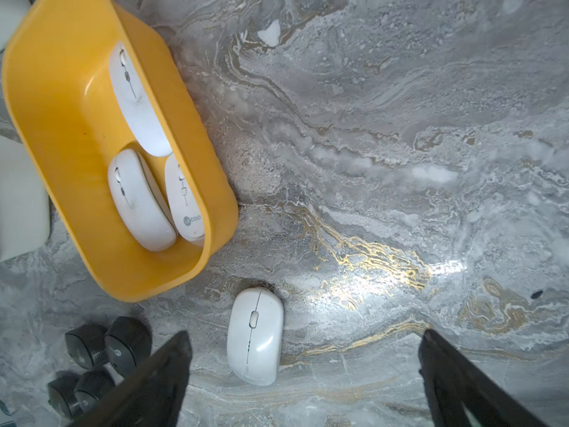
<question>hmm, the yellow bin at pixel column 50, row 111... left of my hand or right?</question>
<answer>left</answer>
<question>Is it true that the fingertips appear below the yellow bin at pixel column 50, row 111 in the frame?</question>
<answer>yes</answer>
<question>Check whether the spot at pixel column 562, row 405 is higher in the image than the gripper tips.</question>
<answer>no</answer>
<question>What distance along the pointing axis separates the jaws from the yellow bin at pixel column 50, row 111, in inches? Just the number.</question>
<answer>8.2</answer>
